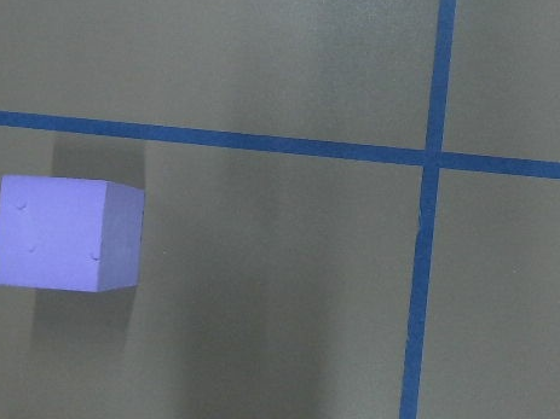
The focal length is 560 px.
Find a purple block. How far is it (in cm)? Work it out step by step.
Position in the image: (68, 234)
Endpoints: (63, 288), (71, 179)
Apparent span = √((71 − 63)² + (288 − 179)²) = 109 px
Actual span ≈ 6.0 cm
Depth = focal length × actual span ÷ apparent span = 560 × 6.0 ÷ 109 = 30.8 cm
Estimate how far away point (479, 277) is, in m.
0.339
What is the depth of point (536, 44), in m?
0.349
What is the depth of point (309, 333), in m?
0.346
